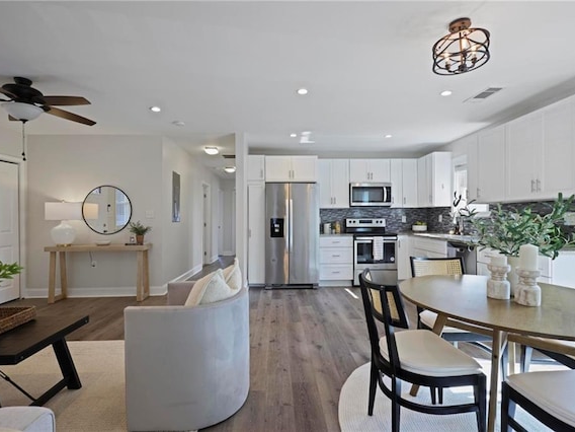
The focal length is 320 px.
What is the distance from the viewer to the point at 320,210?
5929mm

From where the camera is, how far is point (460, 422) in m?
1.84

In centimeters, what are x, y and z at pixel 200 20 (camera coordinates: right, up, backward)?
(-53, 120, -194)

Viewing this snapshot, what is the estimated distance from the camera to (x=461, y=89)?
3.08 m

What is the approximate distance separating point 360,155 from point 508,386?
5.16m

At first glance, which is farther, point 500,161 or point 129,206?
point 129,206

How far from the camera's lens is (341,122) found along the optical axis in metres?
4.11

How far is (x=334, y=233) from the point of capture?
18.7 feet

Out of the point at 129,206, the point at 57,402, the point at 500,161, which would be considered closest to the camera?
the point at 57,402

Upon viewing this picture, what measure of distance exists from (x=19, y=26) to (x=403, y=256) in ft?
17.5

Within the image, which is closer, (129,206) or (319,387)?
(319,387)

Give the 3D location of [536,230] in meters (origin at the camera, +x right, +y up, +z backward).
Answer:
(1.28, -0.08, -1.66)

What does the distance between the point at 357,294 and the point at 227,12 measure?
4.04 meters

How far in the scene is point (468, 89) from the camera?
308cm

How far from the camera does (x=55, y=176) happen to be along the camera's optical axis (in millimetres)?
4651

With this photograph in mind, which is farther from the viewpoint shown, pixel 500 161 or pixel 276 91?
pixel 500 161

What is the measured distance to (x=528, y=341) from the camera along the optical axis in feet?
6.09

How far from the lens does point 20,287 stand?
15.0 ft

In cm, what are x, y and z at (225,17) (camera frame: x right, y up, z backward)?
(-38, 120, -192)

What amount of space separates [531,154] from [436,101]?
1.09 meters

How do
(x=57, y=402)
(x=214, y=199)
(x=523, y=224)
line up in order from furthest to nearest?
(x=214, y=199) → (x=57, y=402) → (x=523, y=224)

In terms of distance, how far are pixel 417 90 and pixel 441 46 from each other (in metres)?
1.04

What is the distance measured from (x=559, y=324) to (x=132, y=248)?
4.50 metres
